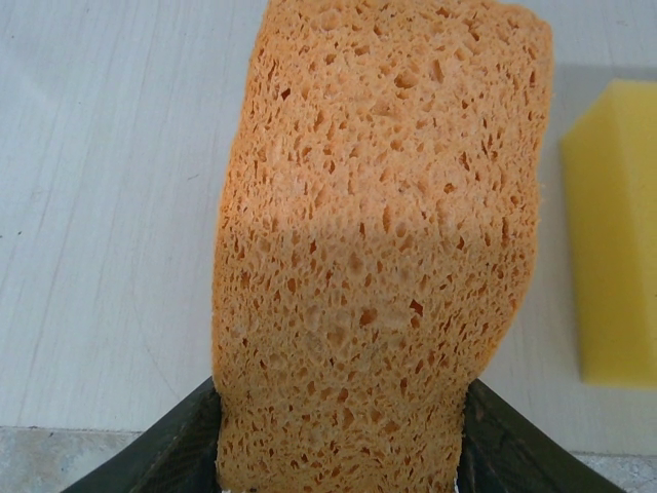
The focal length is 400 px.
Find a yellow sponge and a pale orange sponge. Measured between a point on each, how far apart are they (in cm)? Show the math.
Yellow sponge: pixel (616, 236), depth ≈ 10.9 cm
Pale orange sponge: pixel (380, 257), depth ≈ 7.5 cm
Gap in the image plane ≈ 6.9 cm
Depth gap = 10.9 - 7.5 = 3.4 cm
Straight-line distance = √(gap in the image plane² + depth gap²) = √(6.9² + 3.4²) = 7.7 cm
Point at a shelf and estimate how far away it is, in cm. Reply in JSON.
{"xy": [103, 205], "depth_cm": 13.8}
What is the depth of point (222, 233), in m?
0.080
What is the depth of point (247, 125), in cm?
7.9
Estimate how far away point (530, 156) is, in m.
0.076
